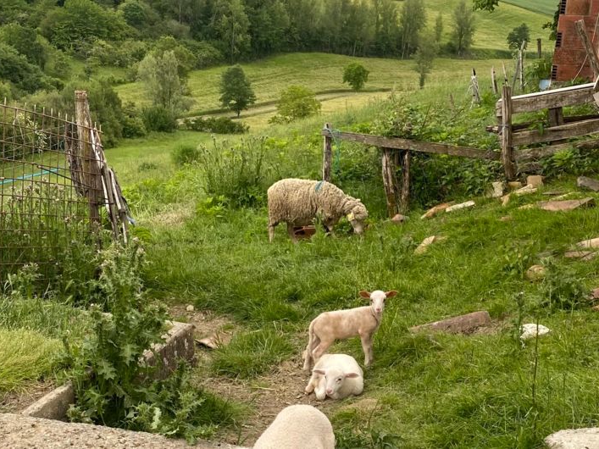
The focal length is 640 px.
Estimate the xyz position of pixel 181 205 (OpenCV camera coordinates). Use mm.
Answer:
(-2464, -399, 13484)

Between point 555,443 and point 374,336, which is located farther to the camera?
point 374,336

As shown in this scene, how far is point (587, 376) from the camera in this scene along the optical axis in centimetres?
461

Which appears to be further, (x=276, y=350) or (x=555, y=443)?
(x=276, y=350)

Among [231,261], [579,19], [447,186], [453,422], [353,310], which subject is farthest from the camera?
[579,19]

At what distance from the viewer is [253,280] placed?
8428mm

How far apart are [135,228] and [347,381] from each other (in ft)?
18.5

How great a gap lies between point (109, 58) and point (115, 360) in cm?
8013

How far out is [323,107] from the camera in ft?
182

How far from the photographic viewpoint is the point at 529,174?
10.7 meters

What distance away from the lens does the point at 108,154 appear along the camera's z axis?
39548 mm

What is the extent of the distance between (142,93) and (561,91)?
194 ft

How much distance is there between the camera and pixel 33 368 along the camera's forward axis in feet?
15.9

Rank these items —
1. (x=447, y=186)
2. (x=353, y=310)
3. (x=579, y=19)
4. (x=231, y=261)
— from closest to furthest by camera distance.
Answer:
(x=353, y=310) < (x=231, y=261) < (x=447, y=186) < (x=579, y=19)

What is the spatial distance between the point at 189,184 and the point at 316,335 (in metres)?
9.48

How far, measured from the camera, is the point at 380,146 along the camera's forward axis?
37.1 ft

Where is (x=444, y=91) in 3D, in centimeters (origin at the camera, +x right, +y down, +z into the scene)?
(586, -540, 2596)

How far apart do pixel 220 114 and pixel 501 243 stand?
175 ft

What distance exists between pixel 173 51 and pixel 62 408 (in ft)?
245

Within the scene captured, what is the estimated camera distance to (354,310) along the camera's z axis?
20.6ft

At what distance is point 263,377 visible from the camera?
20.6 feet

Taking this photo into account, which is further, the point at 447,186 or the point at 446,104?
the point at 446,104

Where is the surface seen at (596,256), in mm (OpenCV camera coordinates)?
(3333, 357, 7200)
